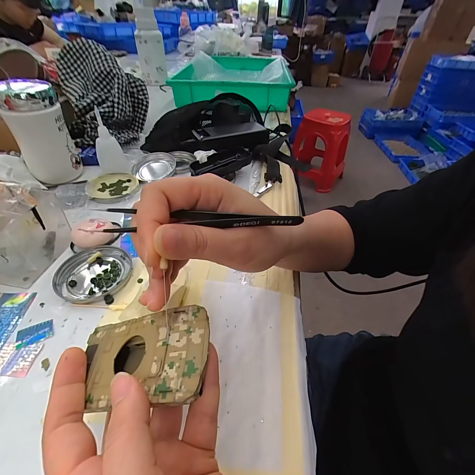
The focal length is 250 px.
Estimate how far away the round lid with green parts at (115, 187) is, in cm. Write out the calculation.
Endpoints: (85, 189), (139, 186)
Physical size ~ 8.9 cm
Size in the image = sqrt((139 - 85)**2 + (189 - 186)**2) = 54 px
Distance from the camera = focal length * physical size / size in the image = 250 * 8.9 / 54 = 41.2 cm
